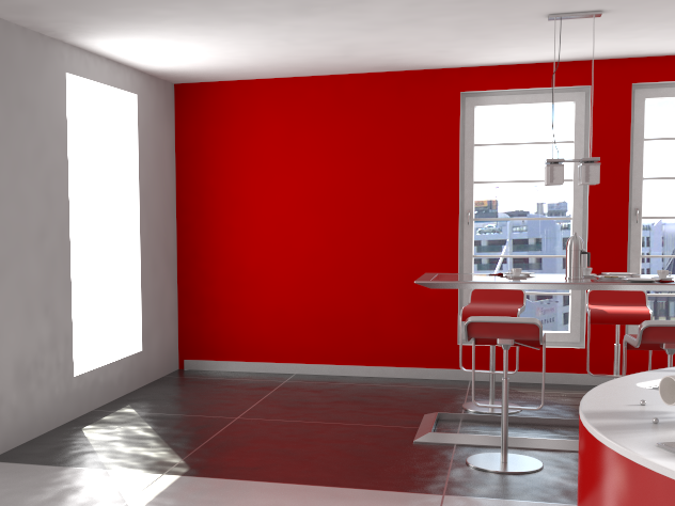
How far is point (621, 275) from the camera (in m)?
6.012
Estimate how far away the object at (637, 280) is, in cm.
550.9
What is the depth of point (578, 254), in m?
5.767
